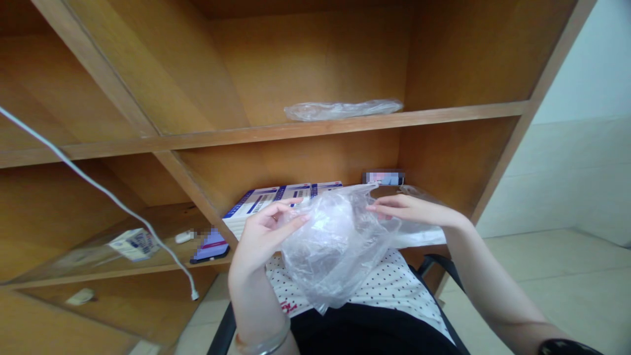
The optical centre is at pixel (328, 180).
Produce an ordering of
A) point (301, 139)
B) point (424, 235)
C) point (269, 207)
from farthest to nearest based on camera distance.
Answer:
point (301, 139) → point (424, 235) → point (269, 207)

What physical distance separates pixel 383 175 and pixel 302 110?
469mm

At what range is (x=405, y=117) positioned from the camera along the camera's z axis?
22.5cm

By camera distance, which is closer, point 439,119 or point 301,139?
point 439,119

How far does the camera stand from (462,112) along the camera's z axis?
0.23 m

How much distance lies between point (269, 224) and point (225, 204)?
0.15m

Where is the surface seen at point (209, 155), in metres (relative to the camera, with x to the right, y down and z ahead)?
(-0.221, -0.061, 0.298)

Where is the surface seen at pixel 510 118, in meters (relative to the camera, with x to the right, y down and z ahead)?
(0.287, -0.128, 0.254)

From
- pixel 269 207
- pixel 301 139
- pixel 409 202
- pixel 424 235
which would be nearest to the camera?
pixel 269 207

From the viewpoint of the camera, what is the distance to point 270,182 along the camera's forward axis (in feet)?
2.05

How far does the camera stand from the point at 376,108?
292 mm

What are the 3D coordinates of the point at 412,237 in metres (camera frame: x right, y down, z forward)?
(0.186, 0.170, 0.356)

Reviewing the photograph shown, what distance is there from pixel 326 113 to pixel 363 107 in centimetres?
7.2

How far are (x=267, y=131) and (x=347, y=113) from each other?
0.15m

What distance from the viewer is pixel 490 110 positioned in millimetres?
228

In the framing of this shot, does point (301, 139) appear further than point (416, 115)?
Yes

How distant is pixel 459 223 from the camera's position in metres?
0.22

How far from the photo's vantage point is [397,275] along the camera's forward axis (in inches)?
16.35

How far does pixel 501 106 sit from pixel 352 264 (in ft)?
1.24

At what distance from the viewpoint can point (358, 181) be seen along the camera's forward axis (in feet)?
2.28

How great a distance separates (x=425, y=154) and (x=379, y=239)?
0.37 meters

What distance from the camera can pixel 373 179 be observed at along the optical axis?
0.67m

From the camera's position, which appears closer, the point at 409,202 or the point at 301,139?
the point at 409,202
